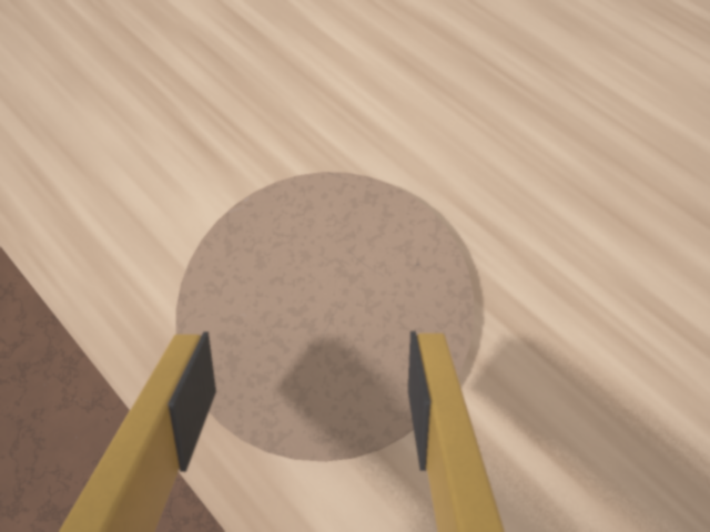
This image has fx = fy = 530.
Query: Can you tell how far pixel [455, 58] is from the camera? [cm]
Result: 18.7
Query: At what distance from the camera does the coaster at [323, 311] appear? [cm]
Result: 15.4
Query: Can you estimate how far the coaster at [323, 311] is from pixel [455, 58]? [cm]
Result: 10.3
Query: What's the straight distance from pixel [72, 222] over to pixel [521, 357]? [cm]
Result: 14.8
Query: What distance is pixel [606, 149] from the camera at? [cm]
Result: 17.0
Query: Estimate the distance from the camera to pixel [492, 259]. [cm]
Result: 16.0
Query: Depth to pixel [521, 357], please. [cm]
Result: 14.9
